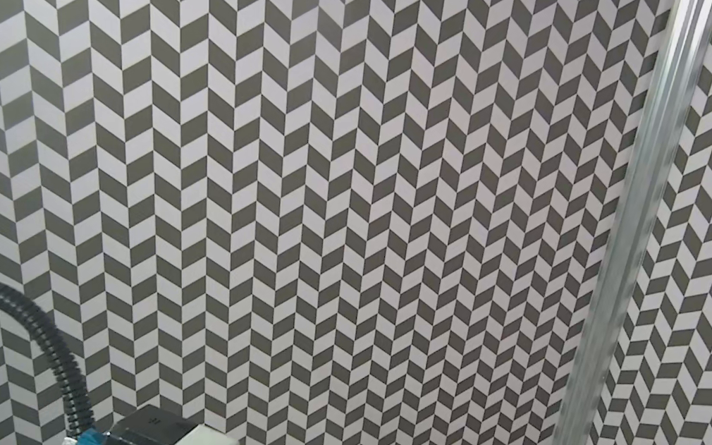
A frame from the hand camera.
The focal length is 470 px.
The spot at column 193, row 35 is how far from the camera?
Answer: That's 46.7 cm.
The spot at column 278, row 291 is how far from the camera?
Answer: That's 56.6 cm.
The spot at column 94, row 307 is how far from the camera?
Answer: That's 51.4 cm.
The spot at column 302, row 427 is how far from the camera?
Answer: That's 62.9 cm.
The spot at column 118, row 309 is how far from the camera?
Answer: That's 52.2 cm.
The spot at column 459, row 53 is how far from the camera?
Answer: That's 54.5 cm.
